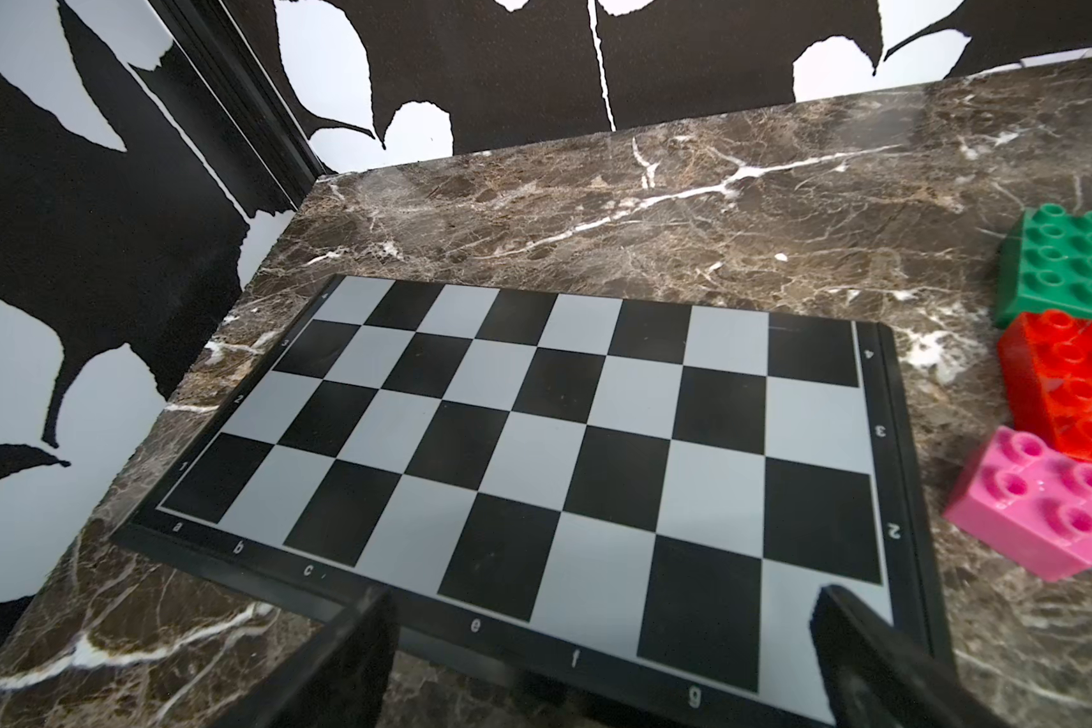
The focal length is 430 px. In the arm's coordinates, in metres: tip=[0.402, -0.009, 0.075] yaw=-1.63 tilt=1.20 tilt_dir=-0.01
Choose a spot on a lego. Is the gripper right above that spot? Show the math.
Lego: at (1030, 502)
Spot straight below the gripper: (612, 636)
Gap right in the image ≈ 0.131 m
Gap up in the image ≈ 0.033 m
Image right, in the arm's axes = (cos(yaw), sin(yaw)) = (cos(-1.63), sin(-1.63)) = (-0.059, -0.998)
Image up, in the arm's axes = (-sin(yaw), cos(yaw)) = (0.998, -0.059)
Move = gap right × image right + gap up × image up = 0.131 × (-0.059, -0.998) + 0.033 × (0.998, -0.059) = (0.025, -0.133) m
Goal = tip + move = (0.402, -0.009) + (0.025, -0.133) = (0.427, -0.142) m
Length of the move = √(0.025² + (-0.133)²) = 0.135 m
Lined up (within 0.02 m)? 0.135 ≥ 0.02, so no
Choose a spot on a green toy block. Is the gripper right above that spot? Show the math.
Green toy block: at (1055, 259)
Spot straight below the gripper: (612, 636)
Gap right in the image ≈ 0.200 m
Gap up in the image ≈ 0.132 m
Image right, in the arm's axes = (cos(yaw), sin(yaw)) = (cos(-1.63), sin(-1.63)) = (-0.059, -0.998)
Image up, in the arm's axes = (-sin(yaw), cos(yaw)) = (0.998, -0.059)
Move = gap right × image right + gap up × image up = 0.200 × (-0.059, -0.998) + 0.132 × (0.998, -0.059) = (0.120, -0.207) m
Goal = tip + move = (0.402, -0.009) + (0.120, -0.207) = (0.522, -0.216) m
Length of the move = √(0.120² + (-0.207)²) = 0.239 m
Lined up (within 0.02 m)? 0.239 ≥ 0.02, so no
